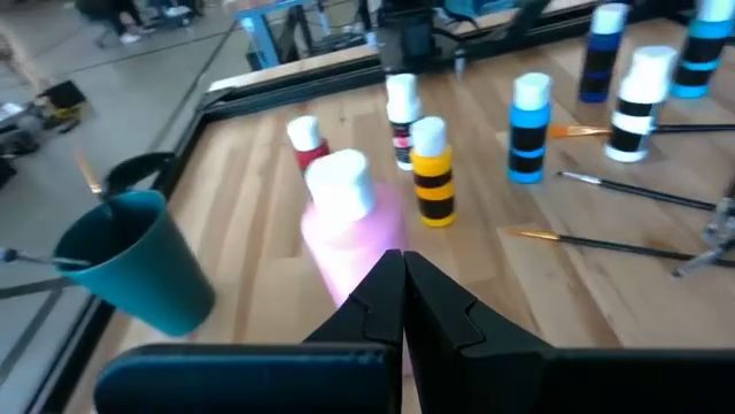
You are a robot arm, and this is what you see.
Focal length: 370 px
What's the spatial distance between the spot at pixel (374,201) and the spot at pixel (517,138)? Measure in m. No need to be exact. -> Around 0.22 metres.
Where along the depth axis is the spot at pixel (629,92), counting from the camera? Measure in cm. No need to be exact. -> Around 31 centimetres.
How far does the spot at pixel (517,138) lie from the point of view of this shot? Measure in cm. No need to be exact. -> Around 33 centimetres.
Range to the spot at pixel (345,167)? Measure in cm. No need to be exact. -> Around 16 centimetres.
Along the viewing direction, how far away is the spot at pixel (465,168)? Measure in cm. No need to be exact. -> Around 40 centimetres.
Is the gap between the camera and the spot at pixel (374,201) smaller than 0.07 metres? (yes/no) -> No.
